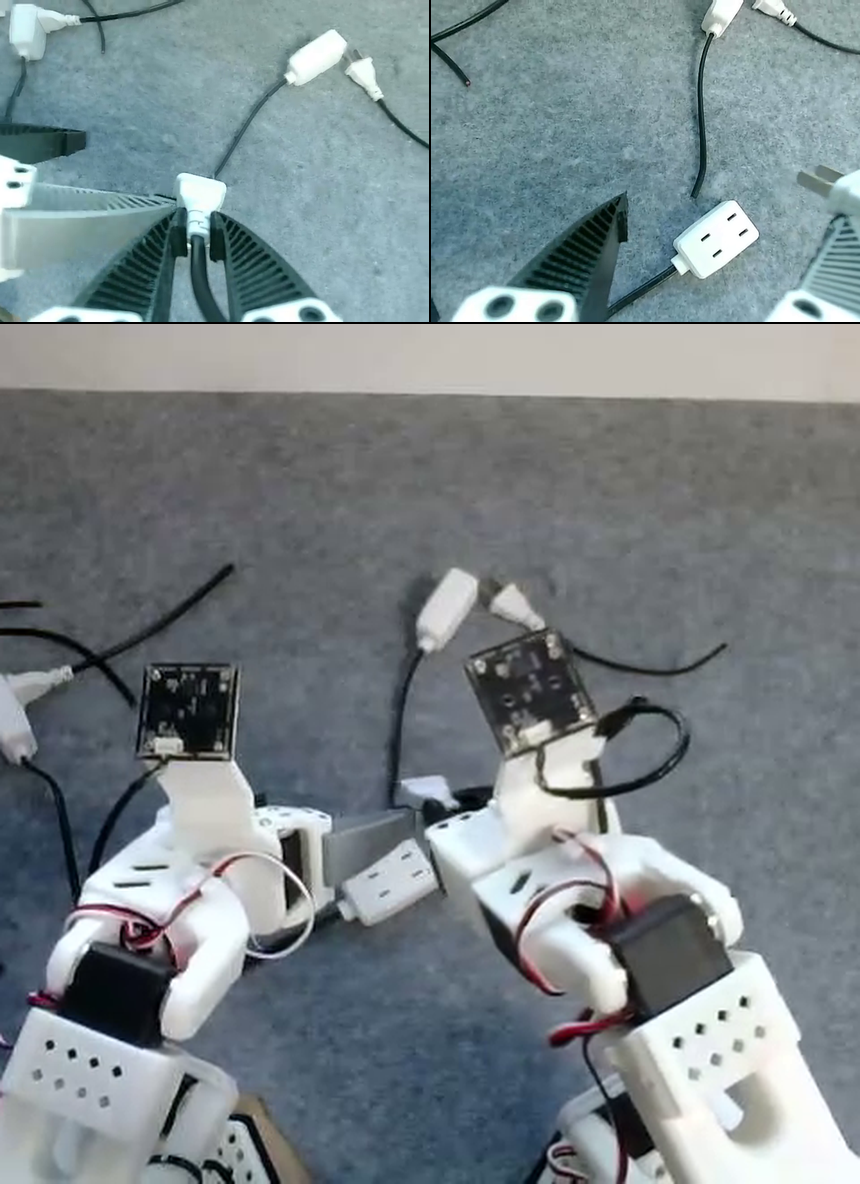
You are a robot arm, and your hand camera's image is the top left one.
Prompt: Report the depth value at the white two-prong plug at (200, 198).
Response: 0.142 m

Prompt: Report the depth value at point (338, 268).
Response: 0.238 m

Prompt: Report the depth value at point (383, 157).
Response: 0.265 m

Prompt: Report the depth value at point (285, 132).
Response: 0.278 m

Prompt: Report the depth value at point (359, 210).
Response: 0.252 m

